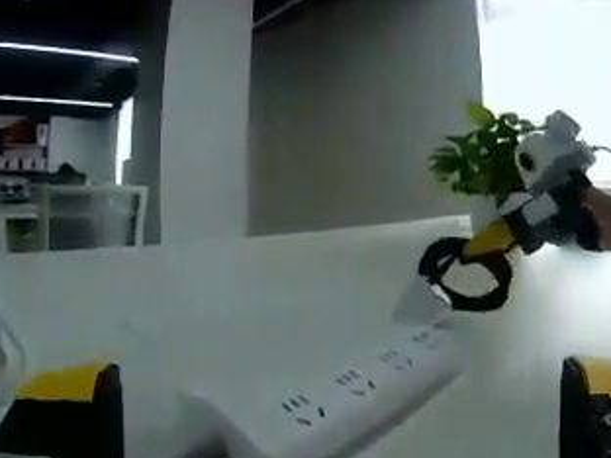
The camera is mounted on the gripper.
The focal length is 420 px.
the surface at (433, 51) depth:
2.38 m.
the surface at (87, 44) depth:
3.70 m.
the surface at (6, 42) depth:
3.22 m.
the surface at (302, 139) depth:
3.22 m.
the surface at (57, 235) depth:
1.31 m.
the surface at (167, 239) depth:
2.61 m.
